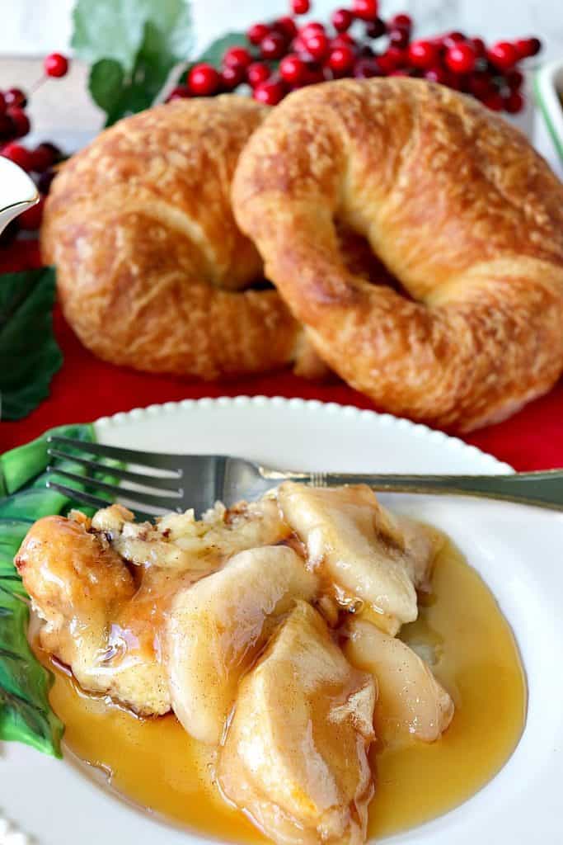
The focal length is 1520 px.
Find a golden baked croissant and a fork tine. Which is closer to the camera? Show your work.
Golden baked croissant: at (166, 245), depth ≈ 64.0 cm
Fork tine: at (121, 490), depth ≈ 54.9 cm
Comparison: 54.9 < 64.0
Answer: fork tine
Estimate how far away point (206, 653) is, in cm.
46.8
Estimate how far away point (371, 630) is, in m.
0.492
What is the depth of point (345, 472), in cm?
56.9
